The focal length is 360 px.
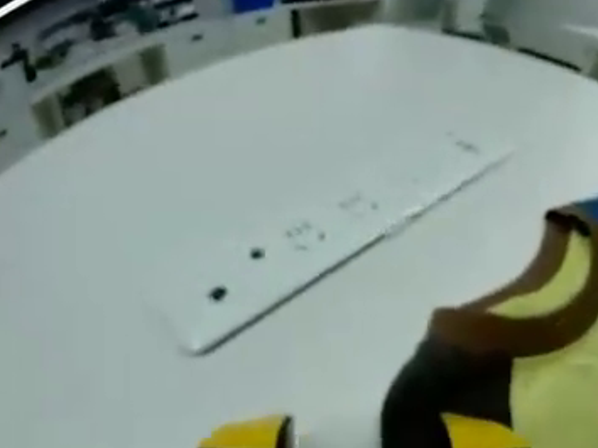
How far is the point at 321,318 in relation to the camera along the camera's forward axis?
0.556 ft

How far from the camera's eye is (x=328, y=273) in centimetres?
19.2

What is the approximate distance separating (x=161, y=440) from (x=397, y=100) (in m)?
0.381

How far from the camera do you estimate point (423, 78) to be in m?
0.441

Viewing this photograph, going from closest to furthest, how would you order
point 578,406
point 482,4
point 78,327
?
point 578,406 → point 78,327 → point 482,4

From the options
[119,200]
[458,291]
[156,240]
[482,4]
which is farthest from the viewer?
[482,4]

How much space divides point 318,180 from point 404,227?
82 millimetres

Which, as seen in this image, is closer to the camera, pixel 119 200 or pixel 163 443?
pixel 163 443

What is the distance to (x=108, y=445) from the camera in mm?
130

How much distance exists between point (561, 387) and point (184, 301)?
195 mm

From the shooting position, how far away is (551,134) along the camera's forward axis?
0.292 m

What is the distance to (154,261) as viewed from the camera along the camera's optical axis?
22.5 cm

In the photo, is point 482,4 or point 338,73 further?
point 482,4

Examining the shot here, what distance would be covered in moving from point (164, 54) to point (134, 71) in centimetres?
240.2

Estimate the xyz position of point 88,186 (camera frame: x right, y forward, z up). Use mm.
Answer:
(-231, 342, 46)

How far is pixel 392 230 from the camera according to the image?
21.0cm

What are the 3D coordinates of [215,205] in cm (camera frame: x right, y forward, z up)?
(-6.2, 26.2, 1.5)

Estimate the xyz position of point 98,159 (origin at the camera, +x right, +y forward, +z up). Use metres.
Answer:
(-0.254, 0.397, 0.086)

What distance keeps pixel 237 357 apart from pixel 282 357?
22 mm

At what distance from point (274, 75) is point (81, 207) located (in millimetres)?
347

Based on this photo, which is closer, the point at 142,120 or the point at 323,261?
the point at 323,261

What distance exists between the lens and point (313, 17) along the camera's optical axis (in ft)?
9.271

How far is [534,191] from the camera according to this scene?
22.2 cm
